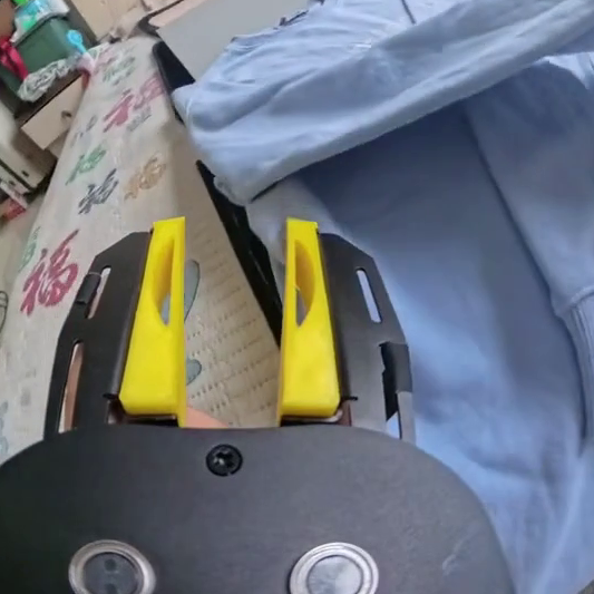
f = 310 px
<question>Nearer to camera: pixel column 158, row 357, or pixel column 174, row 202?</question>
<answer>pixel column 158, row 357</answer>
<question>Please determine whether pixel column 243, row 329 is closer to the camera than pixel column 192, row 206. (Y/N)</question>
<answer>Y</answer>
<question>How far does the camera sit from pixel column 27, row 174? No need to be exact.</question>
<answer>approx. 1475 mm</answer>
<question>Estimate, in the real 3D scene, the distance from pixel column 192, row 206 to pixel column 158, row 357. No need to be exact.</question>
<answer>approx. 252 mm</answer>
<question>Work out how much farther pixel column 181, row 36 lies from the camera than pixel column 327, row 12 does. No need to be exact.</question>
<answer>approx. 254 mm</answer>
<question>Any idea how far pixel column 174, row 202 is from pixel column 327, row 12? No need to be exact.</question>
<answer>approx. 420 mm</answer>
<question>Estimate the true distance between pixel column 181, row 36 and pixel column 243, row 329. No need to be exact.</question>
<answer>approx. 899 mm</answer>
